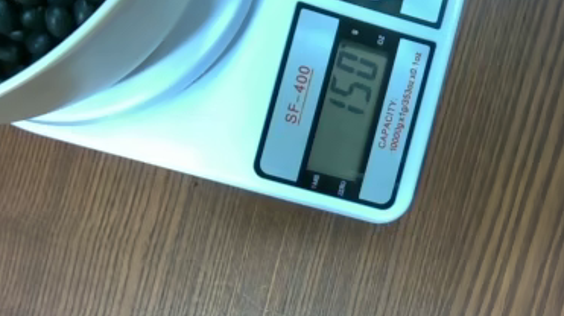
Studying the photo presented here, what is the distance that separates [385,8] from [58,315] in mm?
185

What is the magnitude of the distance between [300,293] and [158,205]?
7.0 centimetres

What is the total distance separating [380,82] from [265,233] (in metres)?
0.077

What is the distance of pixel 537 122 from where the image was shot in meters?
0.195

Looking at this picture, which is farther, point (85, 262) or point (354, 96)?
point (85, 262)

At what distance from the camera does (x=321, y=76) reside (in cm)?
18.9

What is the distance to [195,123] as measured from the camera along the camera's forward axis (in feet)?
0.633

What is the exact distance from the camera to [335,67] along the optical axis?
0.189 m

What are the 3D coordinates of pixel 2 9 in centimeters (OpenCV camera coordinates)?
(-8.7, -4.6, 16.9)

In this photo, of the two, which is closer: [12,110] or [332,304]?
[12,110]

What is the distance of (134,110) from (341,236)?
3.69 inches

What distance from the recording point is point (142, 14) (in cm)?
12.4

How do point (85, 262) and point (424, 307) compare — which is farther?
point (85, 262)

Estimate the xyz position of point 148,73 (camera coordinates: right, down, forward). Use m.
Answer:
(-0.046, -0.029, 0.183)

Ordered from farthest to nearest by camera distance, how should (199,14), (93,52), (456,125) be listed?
(456,125) > (199,14) > (93,52)

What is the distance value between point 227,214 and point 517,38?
0.465ft

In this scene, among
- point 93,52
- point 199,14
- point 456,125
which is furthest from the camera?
point 456,125

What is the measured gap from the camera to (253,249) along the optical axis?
0.681 feet

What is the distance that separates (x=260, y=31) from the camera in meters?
0.191

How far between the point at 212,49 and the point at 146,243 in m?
0.087

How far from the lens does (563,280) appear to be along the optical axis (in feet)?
0.620

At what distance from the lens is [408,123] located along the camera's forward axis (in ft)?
0.613

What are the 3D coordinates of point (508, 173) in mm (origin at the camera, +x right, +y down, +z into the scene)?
(94, 6, 195)
